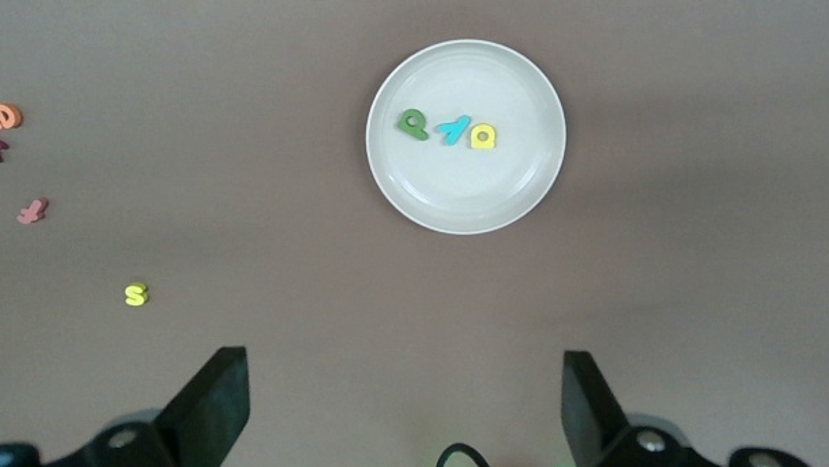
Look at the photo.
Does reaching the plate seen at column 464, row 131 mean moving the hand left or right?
right

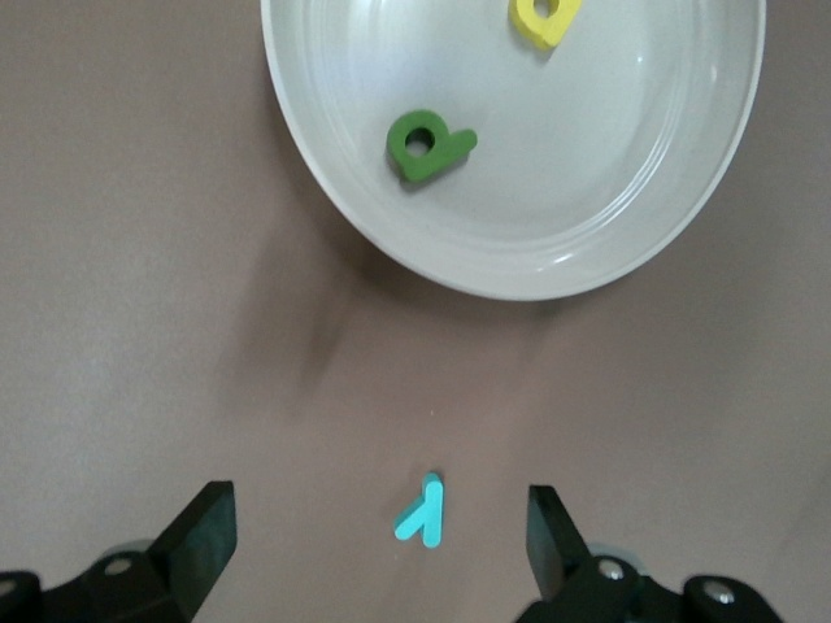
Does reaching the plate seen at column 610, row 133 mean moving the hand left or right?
right

